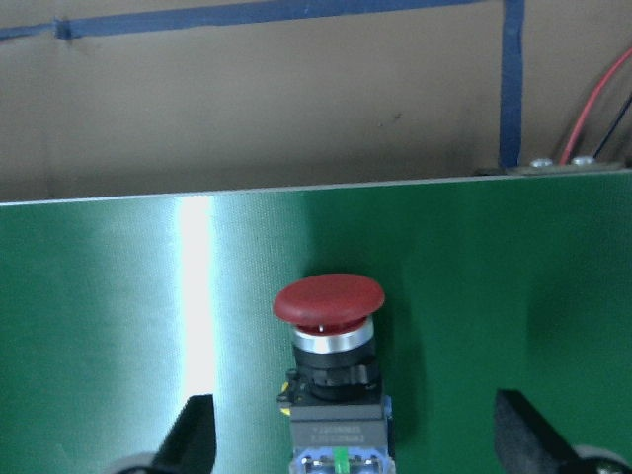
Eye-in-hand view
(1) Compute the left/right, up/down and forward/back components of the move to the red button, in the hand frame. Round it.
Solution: Using the gripper's own axes, the move from the fingertips to the red button is 1 cm to the left, 4 cm up and 0 cm forward.
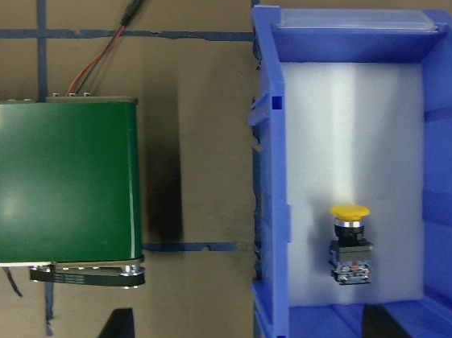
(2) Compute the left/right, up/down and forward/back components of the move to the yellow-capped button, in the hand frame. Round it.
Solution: Using the gripper's own axes, the move from the fingertips to the yellow-capped button is 12 cm to the right, 1 cm up and 21 cm forward.
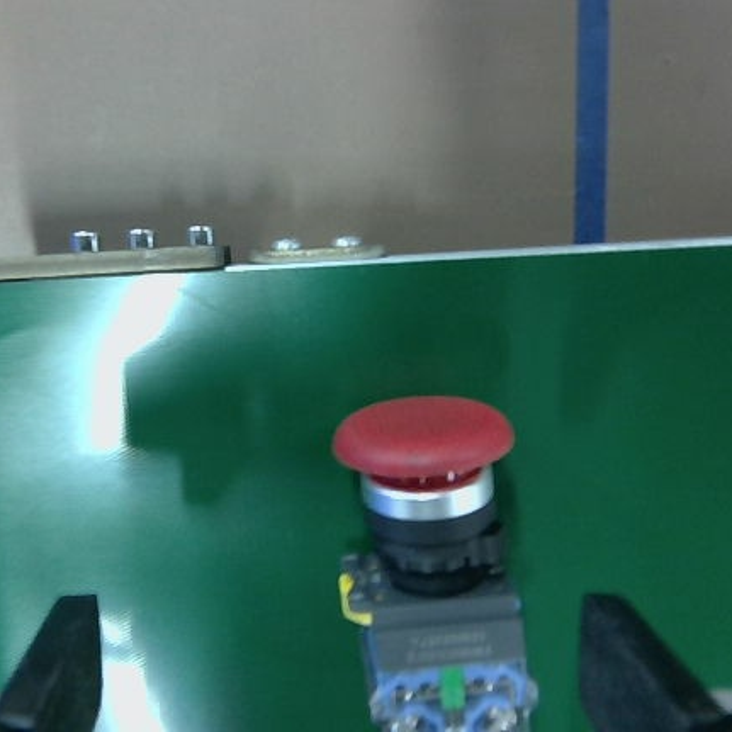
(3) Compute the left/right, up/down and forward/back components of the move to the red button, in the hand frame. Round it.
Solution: Using the gripper's own axes, the move from the fingertips to the red button is 2 cm to the right, 3 cm up and 3 cm forward.
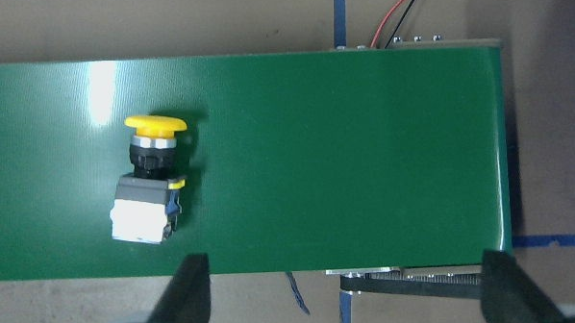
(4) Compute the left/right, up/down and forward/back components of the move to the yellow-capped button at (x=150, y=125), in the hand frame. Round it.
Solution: Using the gripper's own axes, the move from the fingertips to the yellow-capped button at (x=150, y=125) is 12 cm to the left, 3 cm up and 14 cm forward.
